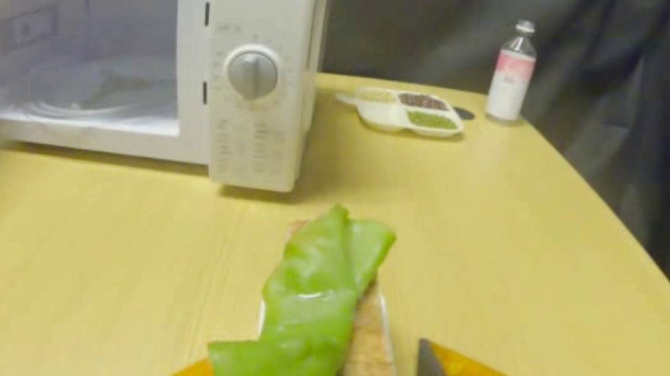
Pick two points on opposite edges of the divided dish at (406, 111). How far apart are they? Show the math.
Actual span ≈ 18.2 cm
Edges: (351, 105), (463, 120)
Apparent span = √((463 − 351)² + (120 − 105)²) = 113 px
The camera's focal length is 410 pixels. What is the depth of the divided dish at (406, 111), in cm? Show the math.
Distance from the camera = focal length × actual span ÷ apparent span = 410 × 18.2 ÷ 113 = 66.0 cm
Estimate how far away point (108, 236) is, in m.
0.319
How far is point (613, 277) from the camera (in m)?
0.347
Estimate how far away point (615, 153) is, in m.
0.798
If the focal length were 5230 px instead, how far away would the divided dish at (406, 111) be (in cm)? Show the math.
Distance from the camera = focal length × actual span ÷ apparent span = 5230 × 18.2 ÷ 113 = 842.4 cm
